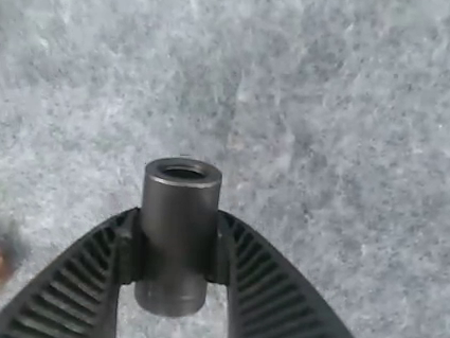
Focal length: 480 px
[request] The upright sleeve at [178, 195] — how wide is it in reality?
[reply] 19 mm
[request] Guess the length of the upright sleeve at [178, 195].
[reply] 41 mm
[request] Give the depth of the upright sleeve at [178, 195] relative to the camera.
[reply] 115 mm
